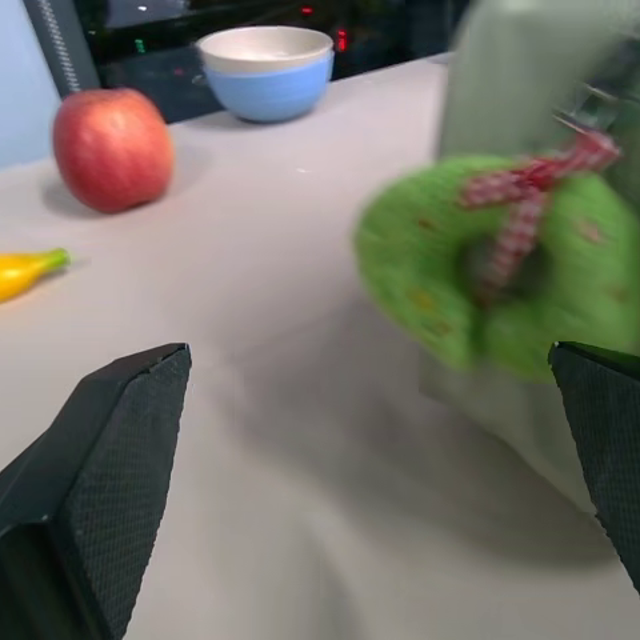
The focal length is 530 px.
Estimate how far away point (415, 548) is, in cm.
17.2
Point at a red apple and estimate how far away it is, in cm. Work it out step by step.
Location: (114, 154)
Edge pixels: (98, 90), (128, 209)
Span in the image = √((128 - 98)² + (209 - 90)²) = 123 px
True span ≈ 8.9 cm
Depth = focal length × true span / span in the image = 530 × 8.9 / 123 = 38.3 cm
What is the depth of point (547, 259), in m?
0.117
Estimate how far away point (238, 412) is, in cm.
22.8
